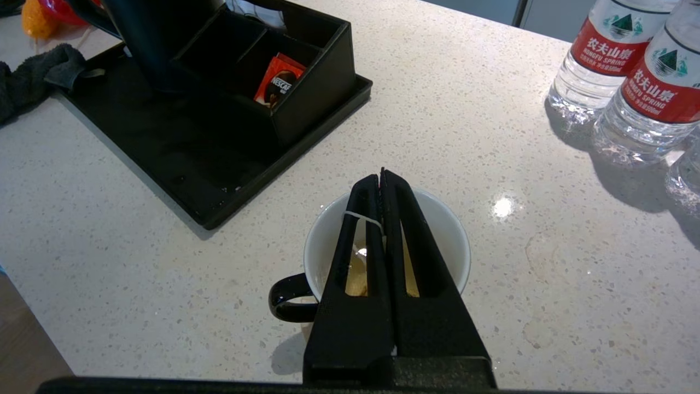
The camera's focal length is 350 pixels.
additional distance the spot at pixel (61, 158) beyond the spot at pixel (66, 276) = 8.9 cm
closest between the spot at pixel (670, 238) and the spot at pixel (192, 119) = the spot at pixel (670, 238)
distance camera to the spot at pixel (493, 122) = 37.4 cm
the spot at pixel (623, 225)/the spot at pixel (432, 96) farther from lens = the spot at pixel (432, 96)
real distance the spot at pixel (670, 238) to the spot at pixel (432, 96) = 25.4 cm
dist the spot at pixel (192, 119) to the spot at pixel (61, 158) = 15.4 cm
